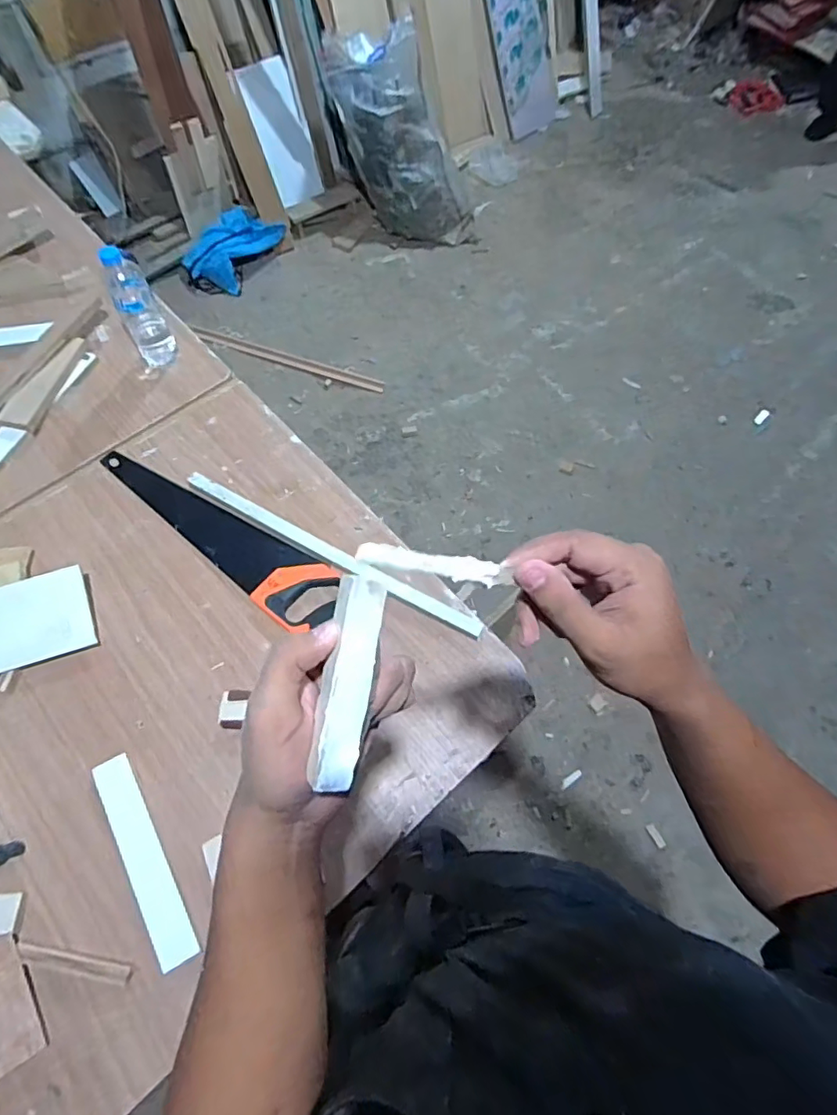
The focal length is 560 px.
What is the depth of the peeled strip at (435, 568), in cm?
28.8
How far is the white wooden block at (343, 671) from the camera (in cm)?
27.7
